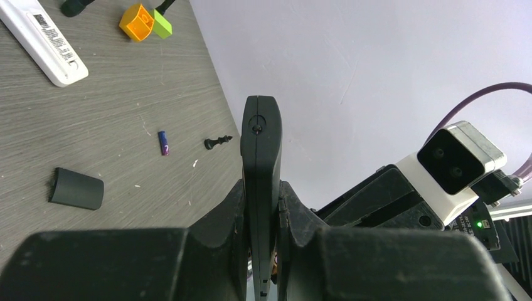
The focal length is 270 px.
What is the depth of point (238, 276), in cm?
7.9
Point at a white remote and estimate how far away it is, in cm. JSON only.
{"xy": [24, 17], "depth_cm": 28.4}
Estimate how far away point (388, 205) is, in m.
0.206
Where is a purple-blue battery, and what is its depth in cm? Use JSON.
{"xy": [165, 150], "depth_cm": 46.5}
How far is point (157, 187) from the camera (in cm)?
43.2
